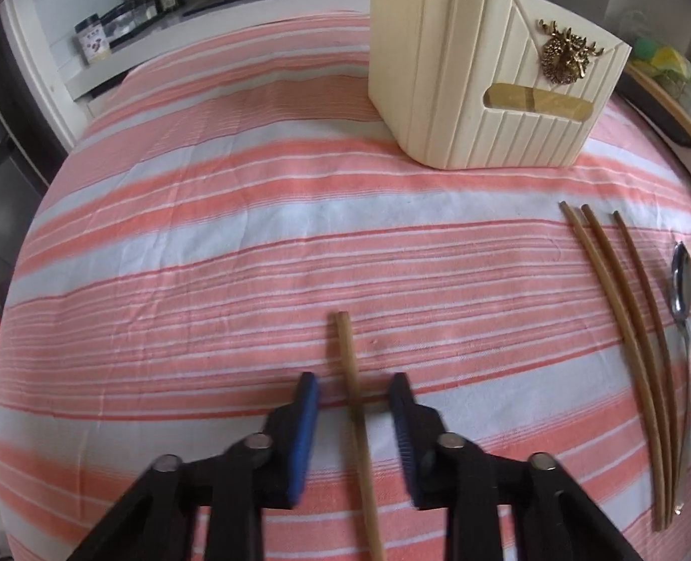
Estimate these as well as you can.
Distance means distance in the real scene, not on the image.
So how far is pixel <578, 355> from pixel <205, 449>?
Approximately 0.18 m.

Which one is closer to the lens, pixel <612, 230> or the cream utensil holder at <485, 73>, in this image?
Looks like the cream utensil holder at <485, 73>.

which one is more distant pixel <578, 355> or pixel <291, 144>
Pixel <291, 144>, I'd say.

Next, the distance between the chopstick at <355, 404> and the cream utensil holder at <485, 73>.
I get 0.17 m.

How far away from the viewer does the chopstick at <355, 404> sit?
0.12 m, roughly.

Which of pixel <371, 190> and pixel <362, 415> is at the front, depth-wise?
The closer one is pixel <362, 415>.

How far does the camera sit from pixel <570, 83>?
Roughly 0.12 m.

